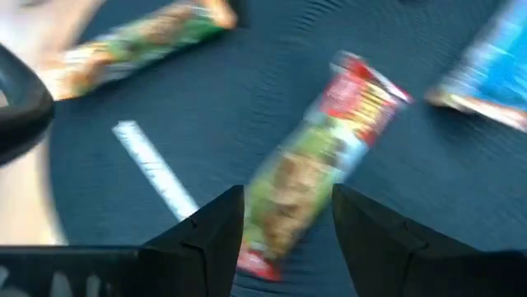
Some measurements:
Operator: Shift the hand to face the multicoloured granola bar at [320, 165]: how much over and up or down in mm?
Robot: 17 right, 3 up
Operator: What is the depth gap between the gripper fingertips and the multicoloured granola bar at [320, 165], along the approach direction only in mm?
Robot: 27
